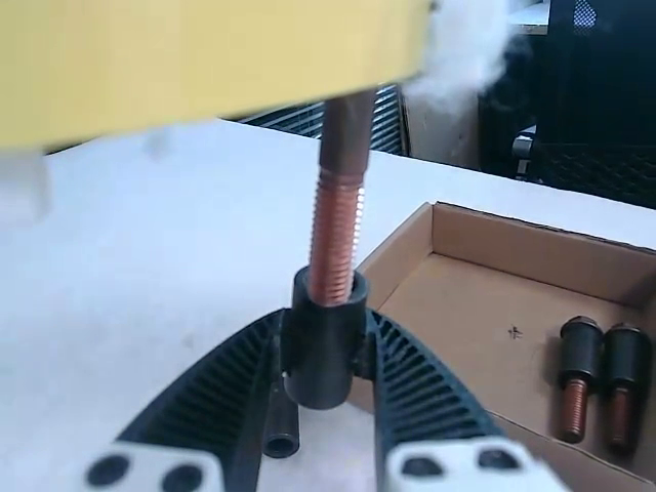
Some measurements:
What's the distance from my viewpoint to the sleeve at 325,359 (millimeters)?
Approximately 116 mm
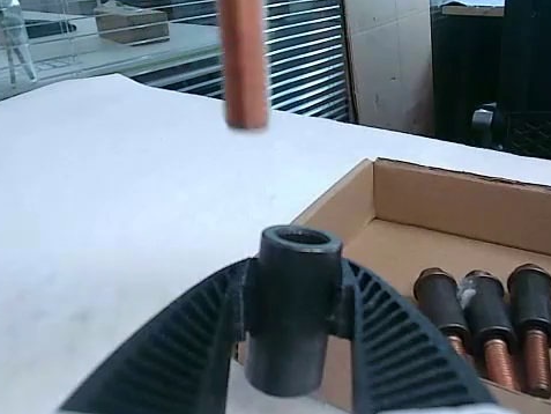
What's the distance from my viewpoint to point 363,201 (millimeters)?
Approximately 310 mm
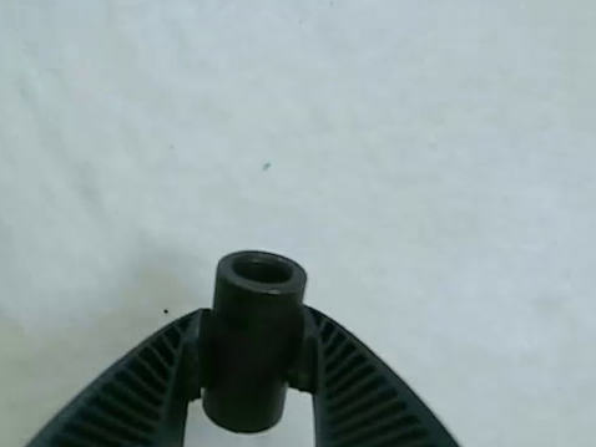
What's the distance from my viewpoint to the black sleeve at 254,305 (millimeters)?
Approximately 111 mm
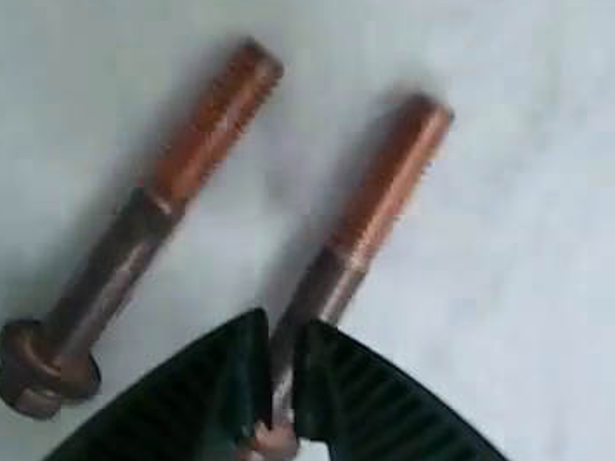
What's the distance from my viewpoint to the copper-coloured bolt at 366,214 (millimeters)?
Approximately 138 mm
